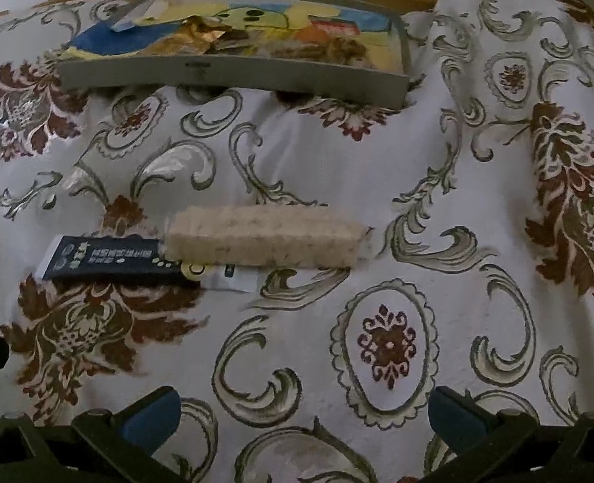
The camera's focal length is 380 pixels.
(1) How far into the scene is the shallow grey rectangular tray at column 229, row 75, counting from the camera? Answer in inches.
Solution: Around 12.6in
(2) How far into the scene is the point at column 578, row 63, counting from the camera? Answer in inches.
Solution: Around 10.4in
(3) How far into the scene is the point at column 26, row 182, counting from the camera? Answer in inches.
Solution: Around 11.7in
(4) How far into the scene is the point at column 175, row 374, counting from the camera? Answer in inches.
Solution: Around 7.6in
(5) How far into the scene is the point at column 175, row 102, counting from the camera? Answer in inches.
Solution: Around 12.3in
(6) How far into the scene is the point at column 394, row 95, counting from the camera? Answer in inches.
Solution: Around 12.3in
